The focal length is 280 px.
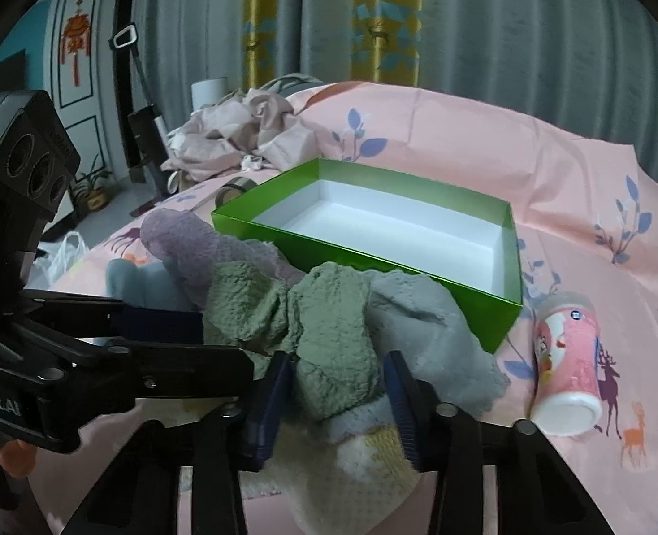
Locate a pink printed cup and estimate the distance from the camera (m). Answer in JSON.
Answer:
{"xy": [568, 365], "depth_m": 0.123}

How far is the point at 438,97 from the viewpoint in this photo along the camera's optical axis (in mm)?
438

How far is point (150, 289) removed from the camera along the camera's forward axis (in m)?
0.153

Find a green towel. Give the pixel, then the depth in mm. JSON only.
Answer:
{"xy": [331, 334], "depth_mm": 108}

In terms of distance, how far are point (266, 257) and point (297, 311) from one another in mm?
72

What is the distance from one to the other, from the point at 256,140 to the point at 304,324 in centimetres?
52.0

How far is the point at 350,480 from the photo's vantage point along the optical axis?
99 millimetres

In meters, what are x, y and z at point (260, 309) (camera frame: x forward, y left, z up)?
(0.119, 0.030, -0.018)

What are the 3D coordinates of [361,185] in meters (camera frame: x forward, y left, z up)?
(0.361, -0.044, 0.111)

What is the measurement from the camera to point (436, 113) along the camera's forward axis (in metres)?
0.432

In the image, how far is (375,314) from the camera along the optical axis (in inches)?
6.17

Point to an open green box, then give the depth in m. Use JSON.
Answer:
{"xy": [362, 255], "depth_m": 0.178}

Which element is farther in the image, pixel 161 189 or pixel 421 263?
pixel 161 189

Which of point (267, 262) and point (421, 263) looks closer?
point (267, 262)

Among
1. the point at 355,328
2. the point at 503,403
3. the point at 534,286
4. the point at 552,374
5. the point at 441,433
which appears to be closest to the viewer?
the point at 441,433

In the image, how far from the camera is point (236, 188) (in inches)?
12.67

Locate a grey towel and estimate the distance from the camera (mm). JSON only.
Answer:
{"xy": [425, 320], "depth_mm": 155}

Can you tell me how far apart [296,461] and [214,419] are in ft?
0.218

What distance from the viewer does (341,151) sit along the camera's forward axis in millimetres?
532

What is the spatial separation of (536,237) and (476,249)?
0.476ft

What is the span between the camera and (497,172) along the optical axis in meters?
0.405
